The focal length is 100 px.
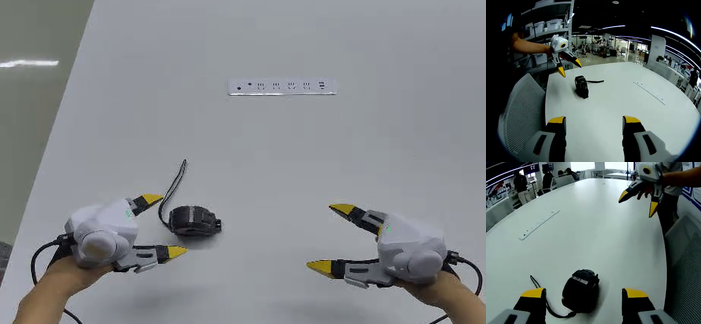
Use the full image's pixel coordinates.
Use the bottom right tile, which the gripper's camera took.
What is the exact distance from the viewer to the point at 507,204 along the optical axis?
2.288 feet

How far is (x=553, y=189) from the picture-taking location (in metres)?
2.508

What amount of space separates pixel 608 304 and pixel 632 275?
0.102 meters

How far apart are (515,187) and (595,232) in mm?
2961

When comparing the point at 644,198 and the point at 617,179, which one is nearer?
the point at 644,198

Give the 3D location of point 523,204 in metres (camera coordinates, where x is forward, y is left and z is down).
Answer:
(2.319, 2.044, -1.146)

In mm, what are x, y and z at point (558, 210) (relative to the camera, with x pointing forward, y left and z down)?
(577, 211, -196)

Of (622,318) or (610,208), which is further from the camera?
(610,208)

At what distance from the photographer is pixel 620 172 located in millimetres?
4143

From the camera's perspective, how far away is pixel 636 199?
2.292 ft

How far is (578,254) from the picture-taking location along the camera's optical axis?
1.037 ft

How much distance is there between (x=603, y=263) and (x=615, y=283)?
6.8 cm

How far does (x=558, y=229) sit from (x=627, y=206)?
1.430ft

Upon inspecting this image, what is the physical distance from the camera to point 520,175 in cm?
173.4

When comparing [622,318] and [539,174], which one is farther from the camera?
[539,174]

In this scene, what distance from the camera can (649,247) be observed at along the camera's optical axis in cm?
32.1

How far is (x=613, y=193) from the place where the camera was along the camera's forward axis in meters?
0.825

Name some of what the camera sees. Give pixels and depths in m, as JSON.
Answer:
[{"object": "tape measure", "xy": [580, 291], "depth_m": 0.153}]
